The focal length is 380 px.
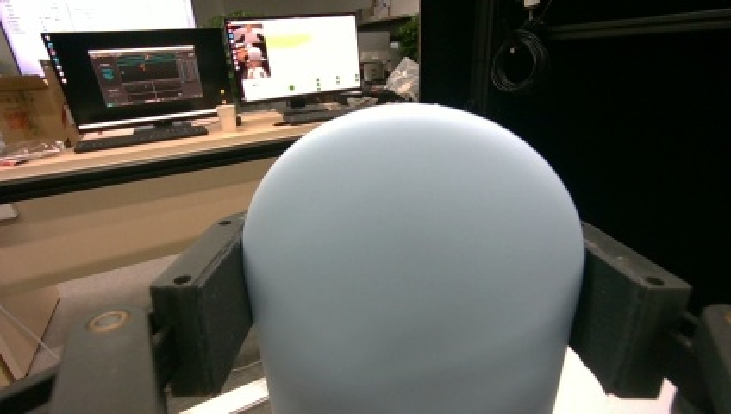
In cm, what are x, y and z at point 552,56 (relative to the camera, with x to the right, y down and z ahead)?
(54.3, -43.9, 107.9)

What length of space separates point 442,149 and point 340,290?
0.034m

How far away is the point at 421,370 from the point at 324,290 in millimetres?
25

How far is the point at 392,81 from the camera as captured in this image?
201.4 cm

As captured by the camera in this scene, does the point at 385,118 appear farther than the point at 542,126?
No

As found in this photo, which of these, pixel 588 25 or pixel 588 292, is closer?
pixel 588 292

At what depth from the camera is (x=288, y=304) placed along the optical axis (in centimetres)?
7.8

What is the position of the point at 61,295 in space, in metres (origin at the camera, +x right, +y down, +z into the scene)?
(-1.511, 0.441, 1.842)

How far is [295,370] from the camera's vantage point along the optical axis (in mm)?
81

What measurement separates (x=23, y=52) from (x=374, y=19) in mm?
3691

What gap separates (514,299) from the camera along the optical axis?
74mm

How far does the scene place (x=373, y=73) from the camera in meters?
4.738

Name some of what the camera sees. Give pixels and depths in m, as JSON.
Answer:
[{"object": "brush", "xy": [414, 259], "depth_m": 0.073}]

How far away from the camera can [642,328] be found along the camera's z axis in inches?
2.70

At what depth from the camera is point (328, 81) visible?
187.0cm

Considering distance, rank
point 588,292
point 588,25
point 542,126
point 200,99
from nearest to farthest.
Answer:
1. point 588,292
2. point 588,25
3. point 542,126
4. point 200,99

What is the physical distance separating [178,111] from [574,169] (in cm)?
155.4

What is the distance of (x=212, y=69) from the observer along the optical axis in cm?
162.7
